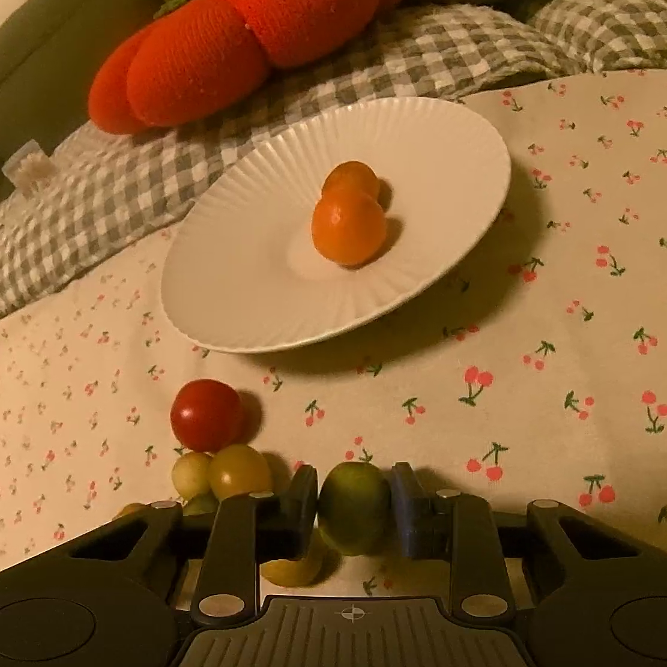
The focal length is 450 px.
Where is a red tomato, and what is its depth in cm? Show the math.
Pixel: (208, 411)
Edge pixels: (199, 451), (214, 380)
Size in the image = √((214 − 199)² + (451 − 380)²) = 73 px
Actual size ≈ 3.6 cm
Depth = focal length × actual size / size in the image = 450 × 3.6 / 73 = 22.2 cm
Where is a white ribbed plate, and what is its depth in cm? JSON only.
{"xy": [248, 283], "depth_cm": 25.8}
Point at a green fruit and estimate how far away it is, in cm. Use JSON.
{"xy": [355, 492], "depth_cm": 12.9}
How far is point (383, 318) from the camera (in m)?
0.221
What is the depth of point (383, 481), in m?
0.134
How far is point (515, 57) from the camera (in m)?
0.256
